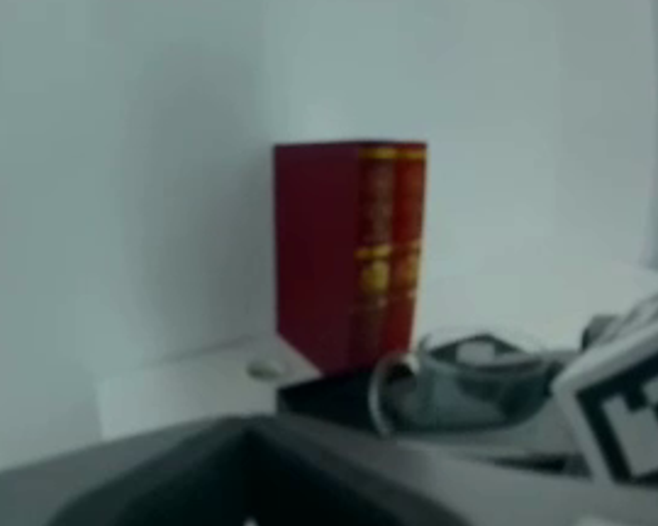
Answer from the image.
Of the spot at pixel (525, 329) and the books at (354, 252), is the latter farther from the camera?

No

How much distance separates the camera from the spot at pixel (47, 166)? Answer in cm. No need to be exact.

Roughly 29 centimetres

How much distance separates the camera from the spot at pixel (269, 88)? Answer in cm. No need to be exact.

Roughly 43 centimetres

